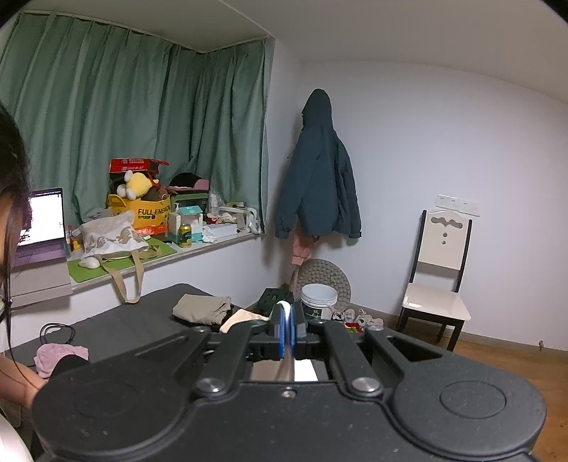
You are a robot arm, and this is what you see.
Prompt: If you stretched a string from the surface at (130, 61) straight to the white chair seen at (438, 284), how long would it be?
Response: Approximately 243.1 centimeters.

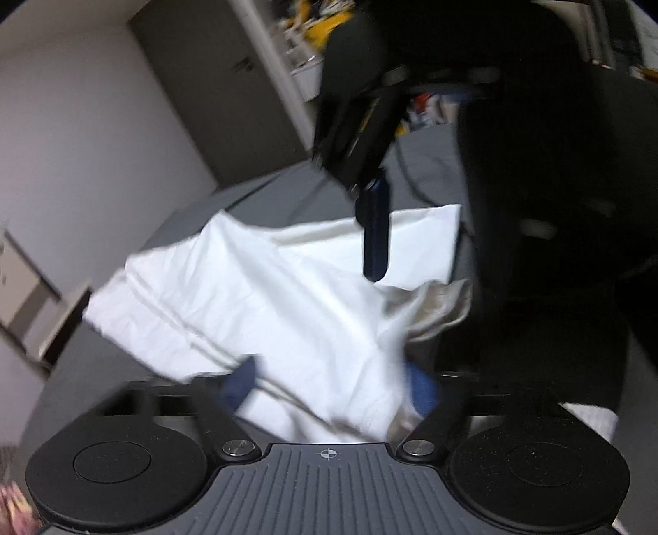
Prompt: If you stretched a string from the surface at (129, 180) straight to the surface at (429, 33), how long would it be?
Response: Approximately 216.5 centimeters.

